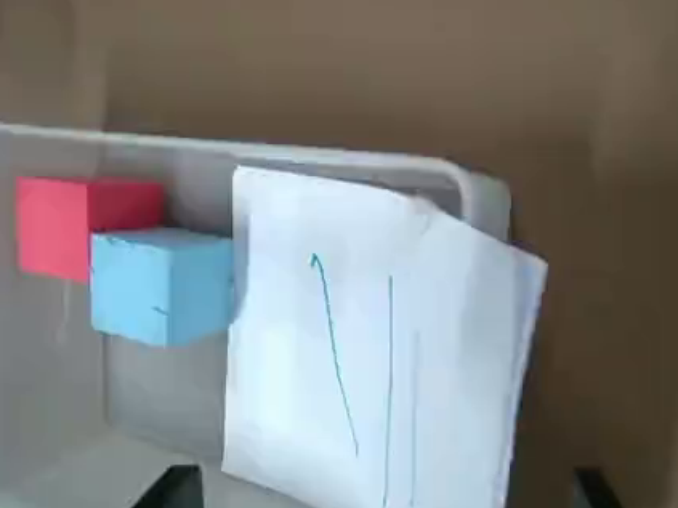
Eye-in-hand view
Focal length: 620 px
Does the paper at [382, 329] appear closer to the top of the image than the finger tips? yes
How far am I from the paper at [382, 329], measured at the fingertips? 22.0 cm
